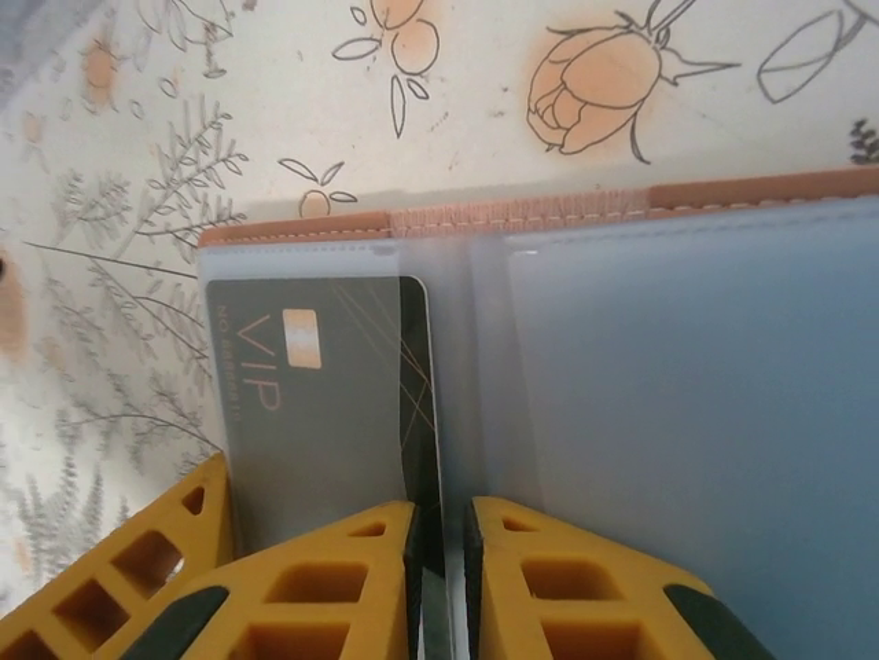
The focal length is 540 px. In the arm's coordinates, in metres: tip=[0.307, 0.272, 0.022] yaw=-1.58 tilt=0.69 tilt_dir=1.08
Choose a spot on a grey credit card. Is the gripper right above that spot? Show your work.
Grey credit card: at (324, 377)
Where the gripper would land: (446, 524)
Error right in the picture ≈ -0.024 m
Error up in the picture ≈ 0.025 m
Picture right, in the arm's axes = (cos(yaw), sin(yaw)) = (cos(-1.58), sin(-1.58)) = (-0.009, -1.000)
Picture up, in the arm's axes = (-sin(yaw), cos(yaw)) = (1.000, -0.009)
Move = error right × picture right + error up × picture up = -0.024 × (-0.009, -1.000) + 0.025 × (1.000, -0.009) = (0.025, 0.024) m
New position = tip + move = (0.307, 0.272) + (0.025, 0.024) = (0.332, 0.296) m
Distance to move = √(0.025² + 0.024²) = 0.035 m
Lined up (within 0.02 m)? 0.035 ≥ 0.02, so no
